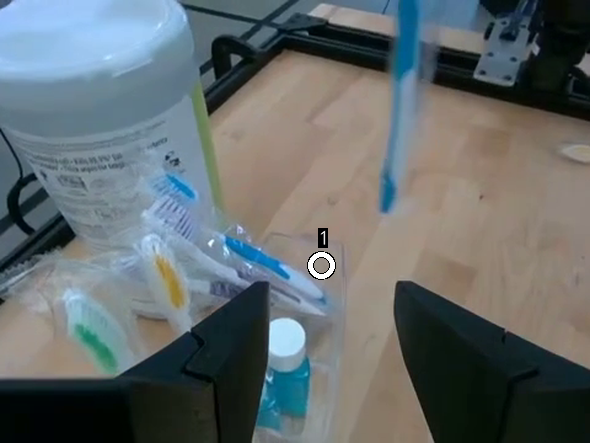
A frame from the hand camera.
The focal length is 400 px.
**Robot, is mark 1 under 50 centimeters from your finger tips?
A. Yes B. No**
A. Yes

